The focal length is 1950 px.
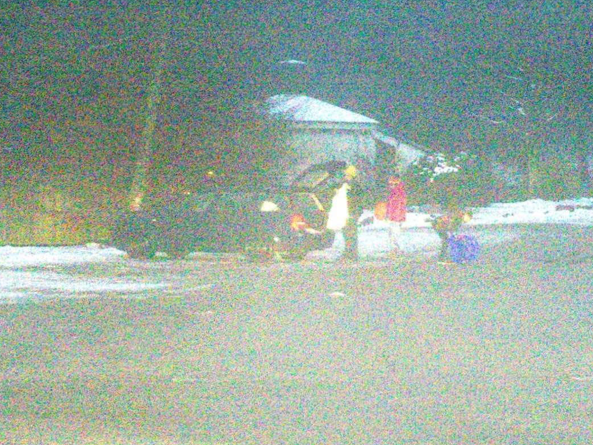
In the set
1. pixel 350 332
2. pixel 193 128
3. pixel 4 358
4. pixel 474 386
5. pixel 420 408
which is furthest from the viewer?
pixel 193 128

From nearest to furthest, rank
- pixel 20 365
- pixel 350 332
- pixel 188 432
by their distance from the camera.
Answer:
1. pixel 188 432
2. pixel 20 365
3. pixel 350 332

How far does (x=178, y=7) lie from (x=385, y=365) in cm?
2023

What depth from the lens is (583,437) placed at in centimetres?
1131

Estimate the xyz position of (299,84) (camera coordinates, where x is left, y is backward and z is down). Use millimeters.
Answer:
(-79, -45777, -3227)

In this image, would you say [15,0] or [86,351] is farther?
[15,0]

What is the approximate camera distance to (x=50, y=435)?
37.4ft

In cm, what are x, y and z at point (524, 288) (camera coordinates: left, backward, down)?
(-337, -2864, 98)

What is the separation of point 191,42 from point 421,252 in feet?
26.0

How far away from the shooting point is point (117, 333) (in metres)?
19.4

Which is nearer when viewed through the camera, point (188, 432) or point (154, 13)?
point (188, 432)

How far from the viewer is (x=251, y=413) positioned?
41.6 feet

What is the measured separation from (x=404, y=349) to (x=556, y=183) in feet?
169

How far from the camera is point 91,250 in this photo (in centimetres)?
3965

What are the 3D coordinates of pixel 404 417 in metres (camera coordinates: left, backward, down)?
(-0.67, -12.18, 1.21)

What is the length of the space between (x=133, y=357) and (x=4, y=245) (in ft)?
65.3

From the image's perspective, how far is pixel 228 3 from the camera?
41.6m

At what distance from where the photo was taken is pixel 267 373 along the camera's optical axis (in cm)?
1523

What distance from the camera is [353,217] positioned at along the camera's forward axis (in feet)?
118

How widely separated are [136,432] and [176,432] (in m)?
0.25

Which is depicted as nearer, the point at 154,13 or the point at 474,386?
the point at 474,386

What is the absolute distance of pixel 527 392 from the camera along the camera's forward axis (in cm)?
1377

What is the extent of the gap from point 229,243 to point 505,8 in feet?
106
